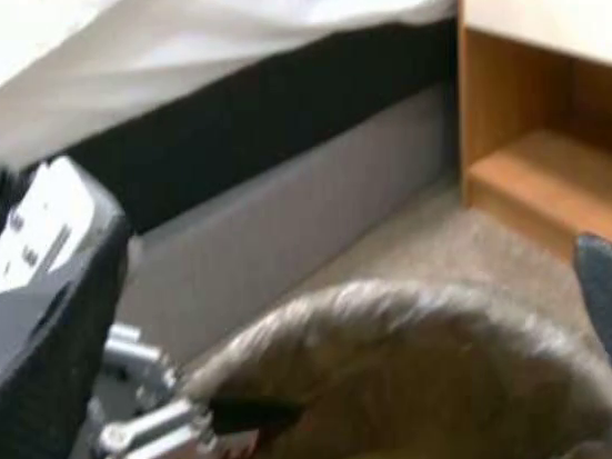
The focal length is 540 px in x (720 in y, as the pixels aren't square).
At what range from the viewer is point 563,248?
886 millimetres

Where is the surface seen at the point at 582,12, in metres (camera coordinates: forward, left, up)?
(0.724, -0.369, 0.216)

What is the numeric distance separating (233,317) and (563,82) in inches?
29.31

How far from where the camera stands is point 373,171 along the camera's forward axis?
3.368 ft

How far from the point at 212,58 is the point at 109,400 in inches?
23.64

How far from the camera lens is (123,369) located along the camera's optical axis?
0.726ft

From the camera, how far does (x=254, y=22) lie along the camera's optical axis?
0.777 m

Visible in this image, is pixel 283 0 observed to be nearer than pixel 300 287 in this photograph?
Yes

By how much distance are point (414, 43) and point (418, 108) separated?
11.4 cm

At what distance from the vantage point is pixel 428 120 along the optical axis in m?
1.086

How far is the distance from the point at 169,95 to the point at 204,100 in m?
0.053

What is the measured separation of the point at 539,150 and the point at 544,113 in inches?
4.22

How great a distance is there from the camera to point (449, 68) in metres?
1.030

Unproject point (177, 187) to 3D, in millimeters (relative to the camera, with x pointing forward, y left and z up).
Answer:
(806, 190, 45)

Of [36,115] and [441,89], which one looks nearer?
[36,115]

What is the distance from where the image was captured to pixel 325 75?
888 millimetres

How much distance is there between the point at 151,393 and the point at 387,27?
79.5 cm

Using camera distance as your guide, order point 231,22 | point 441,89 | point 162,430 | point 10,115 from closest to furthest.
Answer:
point 162,430 < point 10,115 < point 231,22 < point 441,89

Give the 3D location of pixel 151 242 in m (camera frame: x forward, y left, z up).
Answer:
(0.798, 0.226, -0.016)

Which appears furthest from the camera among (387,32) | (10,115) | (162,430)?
(387,32)

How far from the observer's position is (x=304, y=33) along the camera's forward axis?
0.816 meters

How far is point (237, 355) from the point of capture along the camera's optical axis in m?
0.242

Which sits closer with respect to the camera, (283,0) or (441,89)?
(283,0)
